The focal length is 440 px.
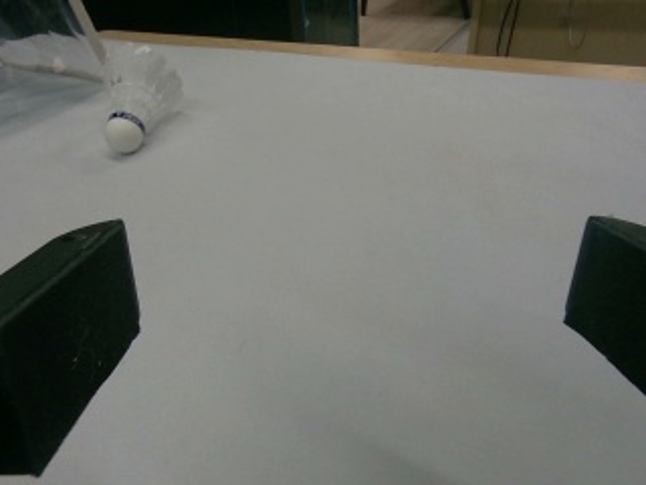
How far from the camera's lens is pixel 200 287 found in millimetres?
210

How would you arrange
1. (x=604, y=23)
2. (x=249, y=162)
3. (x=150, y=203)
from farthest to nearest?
(x=604, y=23) → (x=249, y=162) → (x=150, y=203)

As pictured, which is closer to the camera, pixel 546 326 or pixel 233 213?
pixel 546 326

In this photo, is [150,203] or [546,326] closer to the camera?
[546,326]

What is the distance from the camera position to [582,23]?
1263 mm

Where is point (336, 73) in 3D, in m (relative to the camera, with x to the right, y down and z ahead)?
(0.012, -0.160, 0.416)

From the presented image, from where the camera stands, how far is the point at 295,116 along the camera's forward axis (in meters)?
0.35

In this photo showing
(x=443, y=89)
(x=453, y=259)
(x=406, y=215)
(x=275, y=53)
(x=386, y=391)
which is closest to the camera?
(x=386, y=391)

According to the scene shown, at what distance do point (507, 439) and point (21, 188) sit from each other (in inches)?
12.78

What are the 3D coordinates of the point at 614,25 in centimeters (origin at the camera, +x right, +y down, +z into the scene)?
(82.1, -61.1, 122.9)

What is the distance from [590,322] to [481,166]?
0.20 metres

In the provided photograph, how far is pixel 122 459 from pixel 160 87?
0.928 feet

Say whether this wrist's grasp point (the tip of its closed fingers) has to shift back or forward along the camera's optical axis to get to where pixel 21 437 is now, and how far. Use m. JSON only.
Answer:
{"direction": "back", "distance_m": 0.055}

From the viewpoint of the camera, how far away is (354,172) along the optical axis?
0.910 ft

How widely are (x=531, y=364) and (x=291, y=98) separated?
295mm

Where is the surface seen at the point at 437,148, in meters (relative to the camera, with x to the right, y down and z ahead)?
(0.075, -0.062, 0.290)

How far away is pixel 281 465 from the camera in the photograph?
0.14m

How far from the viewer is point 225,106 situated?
37.8 centimetres

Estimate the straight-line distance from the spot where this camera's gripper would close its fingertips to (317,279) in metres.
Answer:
0.10

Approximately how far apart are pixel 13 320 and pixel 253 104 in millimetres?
346

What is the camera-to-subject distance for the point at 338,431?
0.489ft

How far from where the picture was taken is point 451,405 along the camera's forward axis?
0.499ft

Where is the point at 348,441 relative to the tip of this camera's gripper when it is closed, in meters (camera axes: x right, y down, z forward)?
(0.000, 0.060, 0.033)

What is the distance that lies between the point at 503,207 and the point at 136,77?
11.05 inches

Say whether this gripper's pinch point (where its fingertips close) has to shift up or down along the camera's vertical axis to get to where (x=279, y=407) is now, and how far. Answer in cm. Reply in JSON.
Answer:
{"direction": "down", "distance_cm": 5.3}

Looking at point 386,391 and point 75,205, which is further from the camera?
point 75,205

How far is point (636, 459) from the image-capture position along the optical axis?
13.3 centimetres
